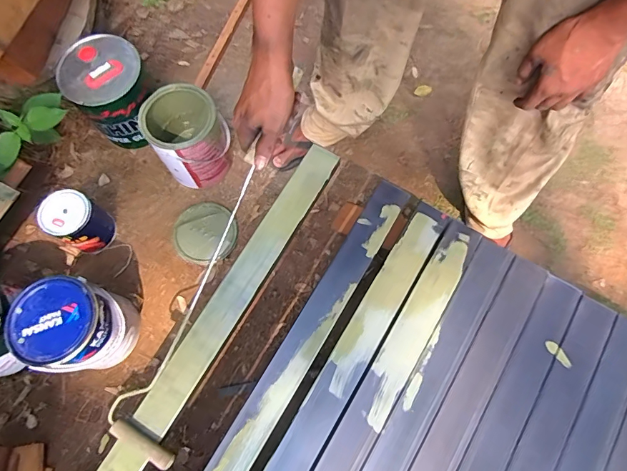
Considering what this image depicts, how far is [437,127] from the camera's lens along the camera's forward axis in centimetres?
108.5

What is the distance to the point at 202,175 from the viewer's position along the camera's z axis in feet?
3.182

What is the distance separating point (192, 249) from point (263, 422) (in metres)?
0.489

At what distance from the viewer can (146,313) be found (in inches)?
36.88

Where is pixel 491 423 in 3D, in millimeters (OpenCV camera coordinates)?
(266, 280, 600)

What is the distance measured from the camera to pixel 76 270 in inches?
37.94

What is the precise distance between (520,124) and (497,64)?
0.122 meters

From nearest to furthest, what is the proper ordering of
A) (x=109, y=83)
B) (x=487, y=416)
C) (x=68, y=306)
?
(x=487, y=416)
(x=68, y=306)
(x=109, y=83)

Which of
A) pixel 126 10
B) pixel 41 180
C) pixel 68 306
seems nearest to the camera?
pixel 68 306

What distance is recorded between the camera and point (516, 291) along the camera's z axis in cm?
65.1

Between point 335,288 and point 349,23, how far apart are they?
428 mm

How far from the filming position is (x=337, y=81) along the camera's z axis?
0.835m

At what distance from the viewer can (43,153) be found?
1.041 meters

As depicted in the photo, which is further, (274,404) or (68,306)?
(68,306)

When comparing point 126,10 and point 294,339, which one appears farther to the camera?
point 126,10

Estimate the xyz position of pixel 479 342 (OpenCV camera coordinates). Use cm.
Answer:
(26.0, 16.8, 63.1)

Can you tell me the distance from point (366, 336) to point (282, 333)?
12.29 inches

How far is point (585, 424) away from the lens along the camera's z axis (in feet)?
1.953

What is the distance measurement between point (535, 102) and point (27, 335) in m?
0.922

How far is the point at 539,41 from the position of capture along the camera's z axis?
0.523 m

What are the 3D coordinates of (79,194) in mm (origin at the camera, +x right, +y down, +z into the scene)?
(-513, -90, 893)

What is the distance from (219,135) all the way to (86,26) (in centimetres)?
46.0

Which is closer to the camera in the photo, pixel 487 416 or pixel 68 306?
pixel 487 416
